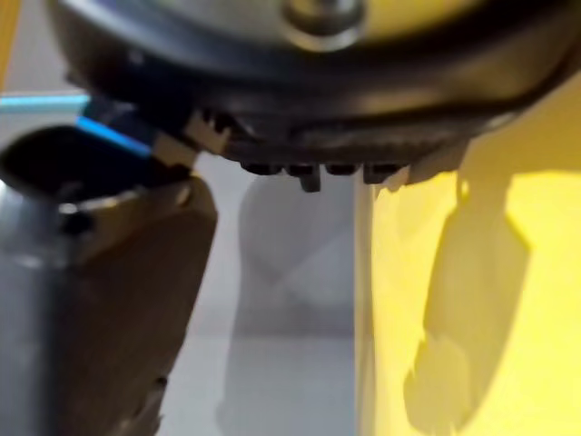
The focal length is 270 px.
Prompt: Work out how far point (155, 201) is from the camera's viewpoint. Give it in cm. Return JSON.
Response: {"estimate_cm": 5.2}

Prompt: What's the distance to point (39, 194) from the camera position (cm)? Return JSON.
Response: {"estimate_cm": 4.1}

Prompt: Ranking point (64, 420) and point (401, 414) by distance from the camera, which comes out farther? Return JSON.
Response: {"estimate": "point (401, 414)"}

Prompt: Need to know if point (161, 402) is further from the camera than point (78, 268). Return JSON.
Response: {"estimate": true}

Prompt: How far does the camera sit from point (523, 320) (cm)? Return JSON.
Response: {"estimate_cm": 5.9}

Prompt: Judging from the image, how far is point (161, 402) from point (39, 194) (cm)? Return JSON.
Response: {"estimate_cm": 6.6}

